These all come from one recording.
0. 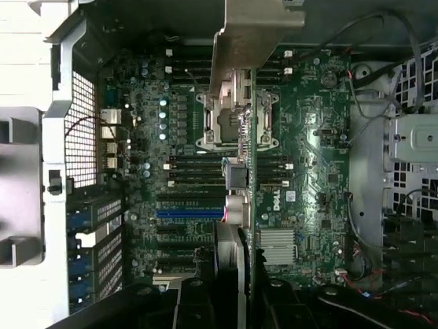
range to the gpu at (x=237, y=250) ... 125 mm
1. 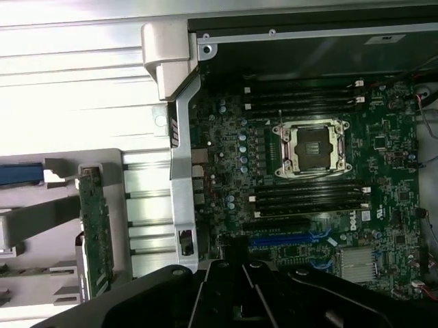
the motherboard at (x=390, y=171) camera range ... 358 mm
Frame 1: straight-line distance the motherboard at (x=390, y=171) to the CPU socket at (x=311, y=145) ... 114 mm
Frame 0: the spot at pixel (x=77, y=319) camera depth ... 83 mm
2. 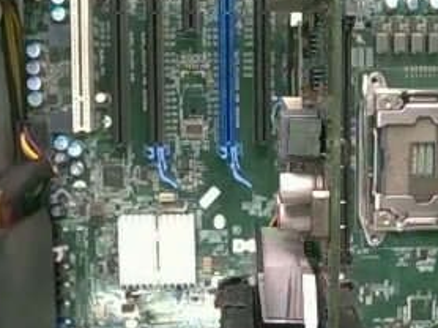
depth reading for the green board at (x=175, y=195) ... 367 mm
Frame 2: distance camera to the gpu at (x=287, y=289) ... 128 mm
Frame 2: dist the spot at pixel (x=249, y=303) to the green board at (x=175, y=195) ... 231 mm
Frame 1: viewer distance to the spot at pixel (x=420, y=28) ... 205 mm
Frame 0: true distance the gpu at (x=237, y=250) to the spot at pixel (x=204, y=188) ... 263 mm
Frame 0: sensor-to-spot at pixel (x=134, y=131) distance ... 385 mm
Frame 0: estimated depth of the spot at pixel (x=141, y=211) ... 388 mm
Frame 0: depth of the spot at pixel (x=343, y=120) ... 396 mm
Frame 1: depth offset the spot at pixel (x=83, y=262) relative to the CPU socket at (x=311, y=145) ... -60 mm
